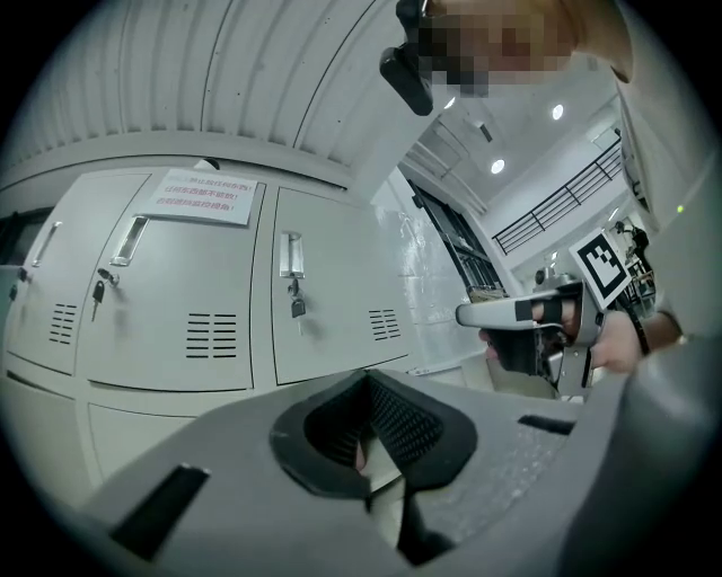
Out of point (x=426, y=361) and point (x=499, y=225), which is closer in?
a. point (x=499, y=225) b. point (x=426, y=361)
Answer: b.
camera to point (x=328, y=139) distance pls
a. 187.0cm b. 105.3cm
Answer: b.
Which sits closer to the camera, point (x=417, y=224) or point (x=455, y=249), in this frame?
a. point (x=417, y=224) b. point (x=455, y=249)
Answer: a.
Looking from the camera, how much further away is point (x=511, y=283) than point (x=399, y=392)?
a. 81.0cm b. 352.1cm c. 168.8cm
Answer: b.
